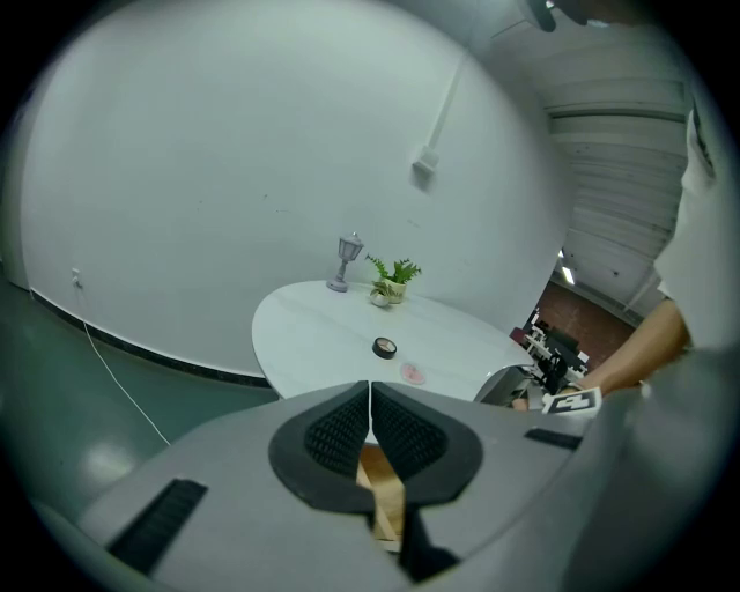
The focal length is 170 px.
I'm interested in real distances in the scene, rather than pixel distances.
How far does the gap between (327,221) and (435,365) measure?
0.601m

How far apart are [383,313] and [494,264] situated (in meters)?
0.949

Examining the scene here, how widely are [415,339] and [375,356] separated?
168 millimetres

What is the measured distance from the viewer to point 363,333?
0.395 metres

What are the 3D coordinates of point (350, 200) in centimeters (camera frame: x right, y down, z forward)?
(-7.8, -36.6, 62.0)

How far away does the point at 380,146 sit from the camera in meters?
0.556

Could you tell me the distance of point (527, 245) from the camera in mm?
1071

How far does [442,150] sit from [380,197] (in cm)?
37.9

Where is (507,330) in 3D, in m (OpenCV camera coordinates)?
(1.343, 0.340, 1.463)

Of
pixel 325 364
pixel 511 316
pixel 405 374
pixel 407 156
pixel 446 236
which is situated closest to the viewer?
pixel 325 364

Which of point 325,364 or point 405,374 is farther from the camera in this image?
point 405,374

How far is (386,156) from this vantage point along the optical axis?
58.0 cm

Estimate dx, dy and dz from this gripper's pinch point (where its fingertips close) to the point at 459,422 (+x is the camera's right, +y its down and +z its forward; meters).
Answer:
(0.026, -0.005, -0.056)

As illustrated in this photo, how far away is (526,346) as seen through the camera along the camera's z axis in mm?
2688

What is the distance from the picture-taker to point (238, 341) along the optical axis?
70.9cm

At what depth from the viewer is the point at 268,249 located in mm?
599

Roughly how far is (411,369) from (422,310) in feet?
1.348

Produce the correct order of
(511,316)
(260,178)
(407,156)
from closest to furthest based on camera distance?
(260,178) → (407,156) → (511,316)

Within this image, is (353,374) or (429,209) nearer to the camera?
(353,374)

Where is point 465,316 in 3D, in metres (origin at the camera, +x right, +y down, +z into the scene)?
(0.527, 0.114, 0.907)

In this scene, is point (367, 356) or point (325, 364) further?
point (367, 356)

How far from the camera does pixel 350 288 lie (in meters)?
0.647

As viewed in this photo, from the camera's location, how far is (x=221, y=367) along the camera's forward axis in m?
0.728

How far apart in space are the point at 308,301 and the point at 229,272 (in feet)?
1.431

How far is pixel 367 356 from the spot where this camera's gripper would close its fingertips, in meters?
0.224

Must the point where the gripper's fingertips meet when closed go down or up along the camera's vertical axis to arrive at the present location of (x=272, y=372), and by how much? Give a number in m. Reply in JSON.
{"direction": "down", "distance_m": 0.053}

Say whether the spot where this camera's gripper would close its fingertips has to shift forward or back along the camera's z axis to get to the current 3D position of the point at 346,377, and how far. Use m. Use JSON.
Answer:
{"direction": "forward", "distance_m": 0.149}
